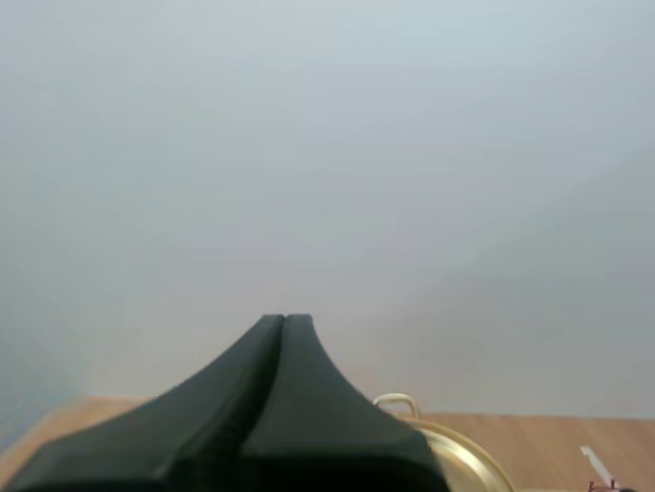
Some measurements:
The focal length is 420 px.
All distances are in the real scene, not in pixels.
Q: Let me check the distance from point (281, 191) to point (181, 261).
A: Just about 15.3 cm.
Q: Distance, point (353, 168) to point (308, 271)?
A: My estimate is 13.4 cm.
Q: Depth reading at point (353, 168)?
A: It's 47.1 cm away.
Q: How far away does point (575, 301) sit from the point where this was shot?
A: I'd estimate 50.4 cm.
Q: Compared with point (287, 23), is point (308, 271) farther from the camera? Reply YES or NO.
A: YES
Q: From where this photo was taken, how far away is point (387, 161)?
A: It's about 46.8 cm away.
